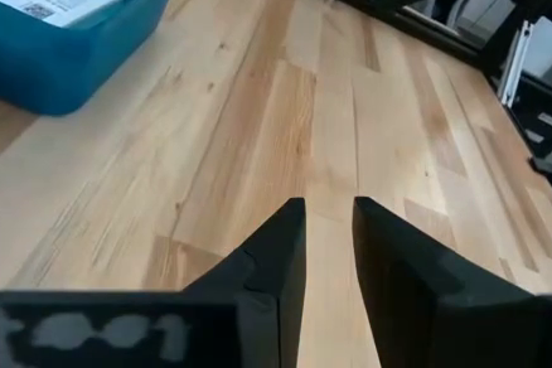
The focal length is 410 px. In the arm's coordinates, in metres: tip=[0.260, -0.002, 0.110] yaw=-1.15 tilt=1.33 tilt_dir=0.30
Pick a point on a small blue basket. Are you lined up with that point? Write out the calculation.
Small blue basket: pixel (39, 64)
Where the gripper would land if it went straight down: below the picture
Offset right in the picture ~ -0.131 m
Offset up in the picture ~ 0.126 m
Picture right, in the arm's axes = (cos(yaw), sin(yaw)) = (cos(-1.15), sin(-1.15)) = (0.408, -0.913)
Picture up, in the arm's axes = (-sin(yaw), cos(yaw)) = (0.913, 0.408)
Move = offset right * picture right + offset up * picture up = -0.131 * (0.408, -0.913) + 0.126 * (0.913, 0.408) = (0.062, 0.171) m
Goal = tip + move = (0.260, -0.002) + (0.062, 0.171) = (0.322, 0.169) m
Distance to move = sqrt(0.062**2 + 0.171**2) = 0.182 m
Lined up (within 0.02 m)? 0.182 >= 0.02, so no
